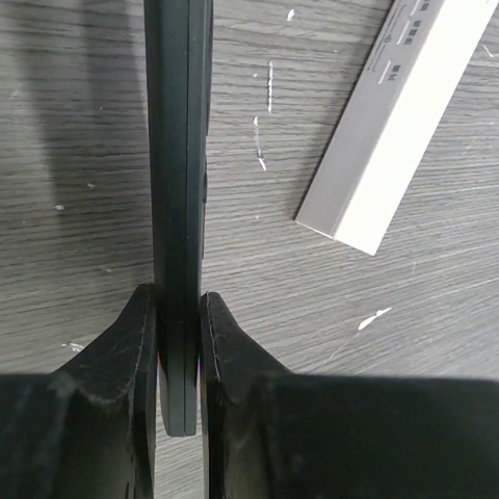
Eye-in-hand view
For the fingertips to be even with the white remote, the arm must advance 6.3 centimeters.
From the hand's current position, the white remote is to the right.
